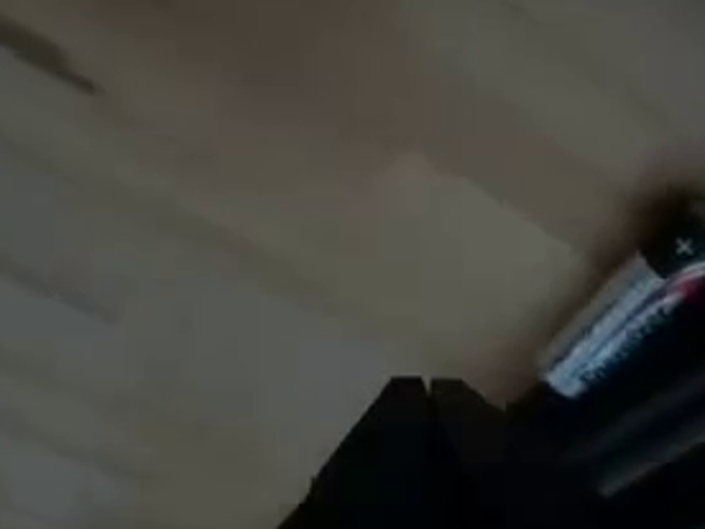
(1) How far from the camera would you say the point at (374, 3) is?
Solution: From where the picture was taken, the point at (374, 3) is about 0.131 m away.
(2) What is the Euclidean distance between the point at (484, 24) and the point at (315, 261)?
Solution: The vector from the point at (484, 24) to the point at (315, 261) has a length of 0.059 m.
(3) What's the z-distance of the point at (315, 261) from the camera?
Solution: From the viewpoint of this photo, the point at (315, 261) is 0.169 m away.
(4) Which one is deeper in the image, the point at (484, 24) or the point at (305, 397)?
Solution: Seen from the camera, of the point at (305, 397) and the point at (484, 24) the further one is the point at (305, 397).
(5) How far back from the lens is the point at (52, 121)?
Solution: The camera is separated from the point at (52, 121) by 0.143 m.
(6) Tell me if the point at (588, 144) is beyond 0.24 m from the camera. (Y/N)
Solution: N
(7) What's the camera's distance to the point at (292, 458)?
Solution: The distance between the camera and the point at (292, 458) comes out to 0.216 m.
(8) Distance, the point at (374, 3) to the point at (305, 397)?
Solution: The distance of the point at (374, 3) from the point at (305, 397) is about 0.101 m.
